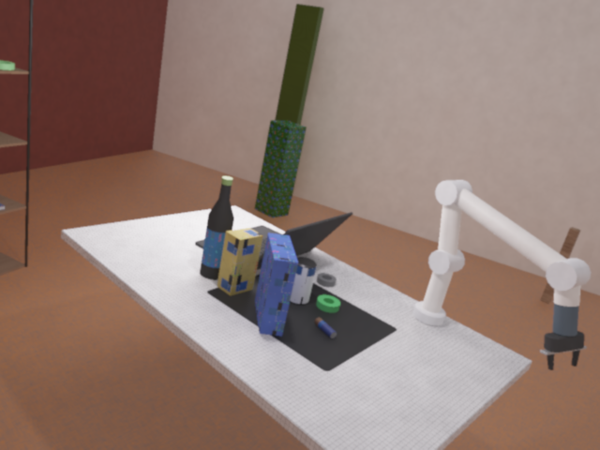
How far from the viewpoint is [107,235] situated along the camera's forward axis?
5.369ft

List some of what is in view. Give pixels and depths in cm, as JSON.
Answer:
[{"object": "box", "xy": [239, 261], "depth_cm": 141.1}, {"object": "can", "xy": [303, 280], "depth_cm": 144.6}]

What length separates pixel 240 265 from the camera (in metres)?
1.422

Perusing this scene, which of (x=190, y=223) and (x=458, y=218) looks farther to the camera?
(x=190, y=223)

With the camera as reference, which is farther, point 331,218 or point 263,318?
point 331,218

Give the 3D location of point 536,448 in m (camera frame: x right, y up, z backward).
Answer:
(0.908, -0.861, -2.075)

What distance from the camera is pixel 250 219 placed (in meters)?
2.044

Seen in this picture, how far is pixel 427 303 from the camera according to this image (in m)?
1.529

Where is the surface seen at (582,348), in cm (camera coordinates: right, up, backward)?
(66.8, -29.3, -128.6)

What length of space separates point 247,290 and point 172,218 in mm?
553

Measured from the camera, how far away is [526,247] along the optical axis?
1300 mm

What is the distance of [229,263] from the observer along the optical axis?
1.425 meters

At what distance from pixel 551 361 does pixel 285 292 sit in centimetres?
63.9

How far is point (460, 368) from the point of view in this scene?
4.406 feet

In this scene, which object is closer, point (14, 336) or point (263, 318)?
point (263, 318)

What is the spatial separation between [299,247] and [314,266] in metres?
0.268

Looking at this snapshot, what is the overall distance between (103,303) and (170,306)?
1195 mm

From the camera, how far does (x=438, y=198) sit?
146.5 centimetres
